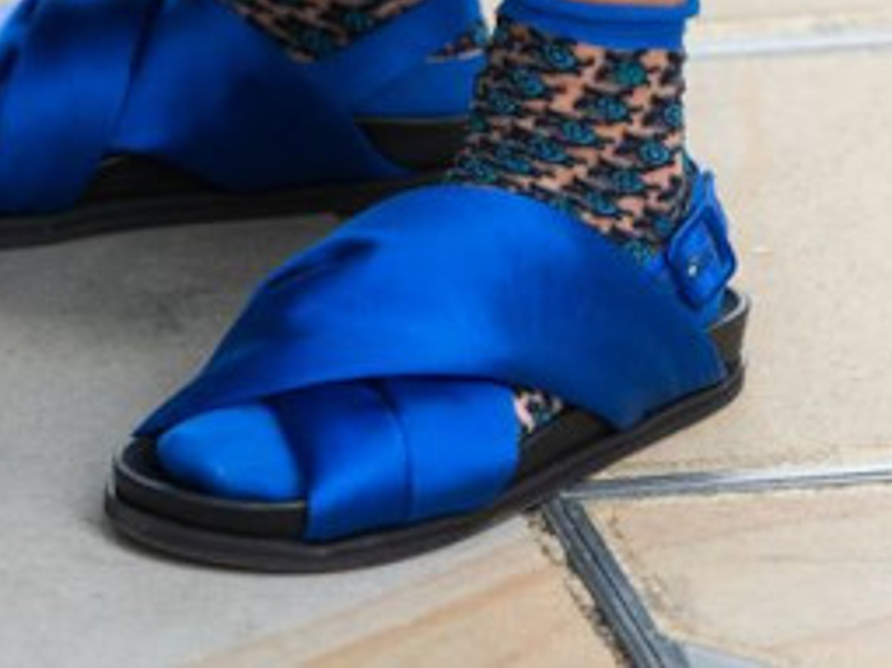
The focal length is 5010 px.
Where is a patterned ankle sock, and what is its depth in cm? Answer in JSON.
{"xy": [582, 120], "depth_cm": 170.0}
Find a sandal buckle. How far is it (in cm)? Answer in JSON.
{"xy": [701, 246], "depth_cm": 173.0}
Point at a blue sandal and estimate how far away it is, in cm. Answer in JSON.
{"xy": [127, 117], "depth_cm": 183.5}
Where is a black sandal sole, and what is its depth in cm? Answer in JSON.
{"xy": [92, 215], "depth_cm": 184.9}
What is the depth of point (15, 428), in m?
1.712
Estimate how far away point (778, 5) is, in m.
2.079
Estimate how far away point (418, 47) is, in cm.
184.3
